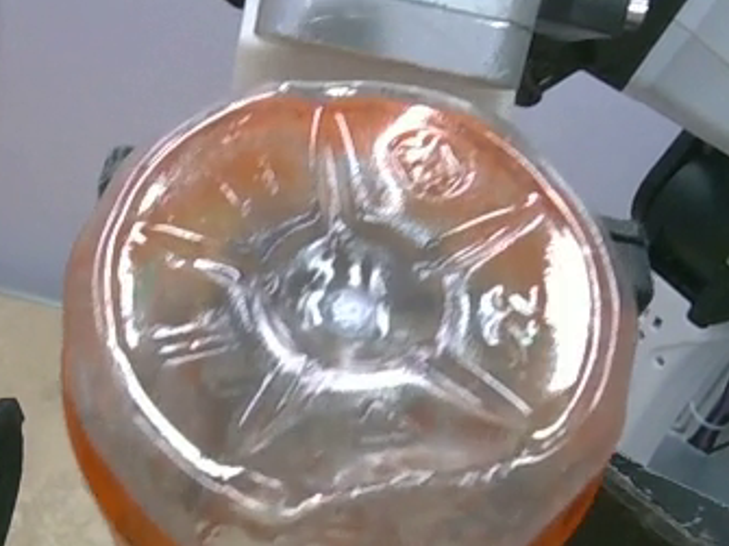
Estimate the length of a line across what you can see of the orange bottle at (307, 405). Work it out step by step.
Actual size ≈ 5.8 cm
Opposite edges: (99, 502), (610, 265)
Size in pixels = √((610 − 99)² + (502 − 265)²) = 563 px
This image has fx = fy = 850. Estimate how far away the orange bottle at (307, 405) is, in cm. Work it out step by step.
Depth = focal length × actual size ÷ size in pixels = 850 × 5.8 ÷ 563 = 8.8 cm
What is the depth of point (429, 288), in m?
0.088
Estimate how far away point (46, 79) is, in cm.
76.0
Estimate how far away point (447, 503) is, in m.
0.078
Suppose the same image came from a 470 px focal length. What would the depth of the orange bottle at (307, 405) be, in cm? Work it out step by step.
Depth = focal length × actual size ÷ size in pixels = 470 × 5.8 ÷ 563 = 4.8 cm
